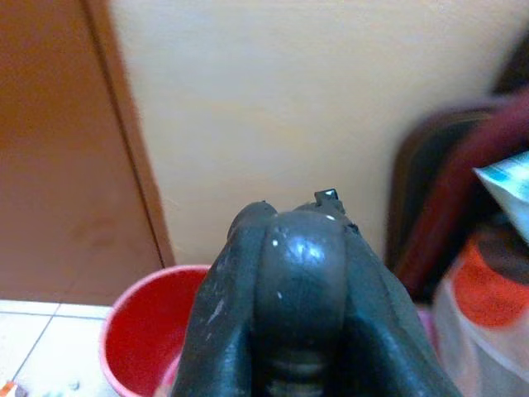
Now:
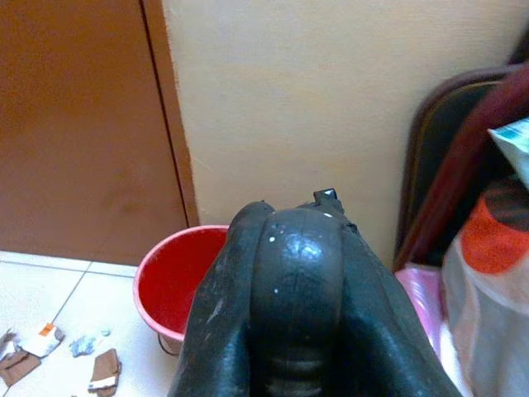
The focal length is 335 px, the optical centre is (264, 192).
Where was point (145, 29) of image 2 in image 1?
[101, 63]
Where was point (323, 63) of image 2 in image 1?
[297, 96]
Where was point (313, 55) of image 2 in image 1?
[286, 87]
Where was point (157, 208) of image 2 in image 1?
[128, 247]
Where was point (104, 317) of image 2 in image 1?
[73, 368]
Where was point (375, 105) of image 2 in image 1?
[354, 138]
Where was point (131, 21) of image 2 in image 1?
[86, 55]
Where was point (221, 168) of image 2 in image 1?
[194, 204]
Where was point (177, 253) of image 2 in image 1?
[150, 298]
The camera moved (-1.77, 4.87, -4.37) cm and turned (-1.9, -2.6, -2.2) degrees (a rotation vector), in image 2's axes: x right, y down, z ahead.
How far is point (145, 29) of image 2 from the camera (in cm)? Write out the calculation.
Same point in image 1: (101, 63)
Lens distortion: small
Corrected for the turn = (101, 63) rotated by (1.9, 2.6, 2.2) degrees = (123, 47)
Disparity in x = 123 − 145 = -22 px
Pixels from centre = 123 − 264 = -141 px
Depth = (focal length × move right − pixels from centre × move ahead) ÷ disparity = (335 × (-1.77) − (-141) × (-4.37)) ÷ (-22) = (-592.95 − 616.17) ÷ (-22) = -1209.12 ÷ (-22) = 55.0 cm
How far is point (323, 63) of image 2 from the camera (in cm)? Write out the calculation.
Same point in image 1: (297, 96)
Lens distortion: small
Corrected for the turn = (297, 96) rotated by (1.9, 2.6, 2.2) degrees = (317, 85)
Disparity in y = 85 − 63 = 22 px
Pixels from centre = 85 − 192 = -107 px
Depth = (focal length × move down − pixels from centre × move ahead) ÷ disparity = (335 × 4.87 − (-107) × (-4.37)) ÷ 22 = (1631.45 − 467.59) ÷ 22 = 1163.86 ÷ 22 = 52.9 cm
